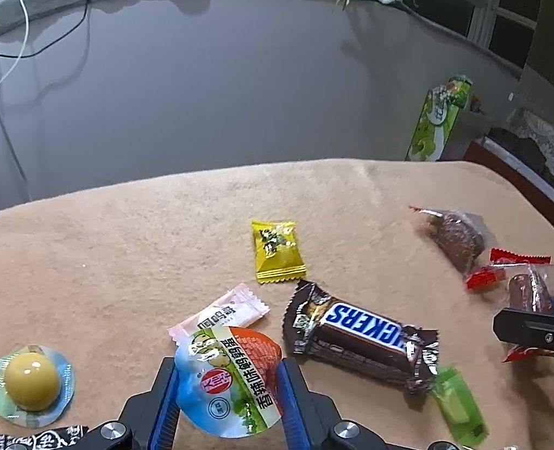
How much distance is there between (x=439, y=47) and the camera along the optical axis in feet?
2.315

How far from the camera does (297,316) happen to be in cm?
15.5

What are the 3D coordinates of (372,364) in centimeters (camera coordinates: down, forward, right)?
(6.1, 13.8, 4.5)

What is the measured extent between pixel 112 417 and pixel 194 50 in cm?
58.8

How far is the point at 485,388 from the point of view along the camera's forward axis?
0.147 m

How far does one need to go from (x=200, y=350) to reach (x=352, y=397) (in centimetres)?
7.8

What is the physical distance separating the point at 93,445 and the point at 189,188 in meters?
0.198

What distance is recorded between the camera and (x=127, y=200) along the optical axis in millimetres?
216

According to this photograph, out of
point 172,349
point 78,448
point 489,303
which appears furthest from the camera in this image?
point 489,303

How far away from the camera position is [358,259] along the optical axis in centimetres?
20.8

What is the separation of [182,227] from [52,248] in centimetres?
8.4

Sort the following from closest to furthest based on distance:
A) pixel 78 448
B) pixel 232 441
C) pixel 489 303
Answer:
pixel 78 448 < pixel 232 441 < pixel 489 303

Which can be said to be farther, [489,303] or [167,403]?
[489,303]

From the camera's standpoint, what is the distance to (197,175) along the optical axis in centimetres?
25.2

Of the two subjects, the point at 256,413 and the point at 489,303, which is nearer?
the point at 256,413

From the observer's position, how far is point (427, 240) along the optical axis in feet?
0.786

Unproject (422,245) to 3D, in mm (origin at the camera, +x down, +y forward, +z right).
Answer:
(12, 233, 109)

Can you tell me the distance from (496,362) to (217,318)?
0.565 ft

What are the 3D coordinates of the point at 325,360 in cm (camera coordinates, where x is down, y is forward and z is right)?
(6.3, 14.9, 2.5)

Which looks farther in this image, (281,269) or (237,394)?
(281,269)

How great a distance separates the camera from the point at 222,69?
1.890ft

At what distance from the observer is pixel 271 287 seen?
0.584ft

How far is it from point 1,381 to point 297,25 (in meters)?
0.682
